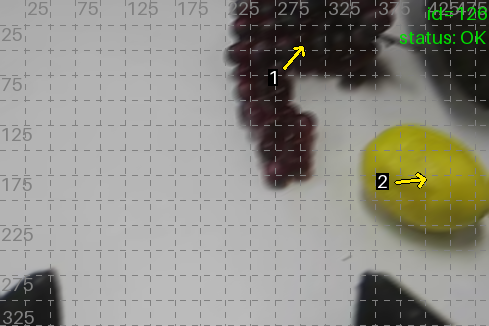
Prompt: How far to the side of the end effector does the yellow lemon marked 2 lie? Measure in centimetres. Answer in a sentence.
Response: The horizontal offset in the image from the tool tip to the yellow lemon marked 2 is 13.9 centimeters to the right.

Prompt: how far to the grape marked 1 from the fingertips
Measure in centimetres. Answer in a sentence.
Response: The Euclidean distance from the gripper fingertips to the grape marked 1 is 38.5 centimeters.

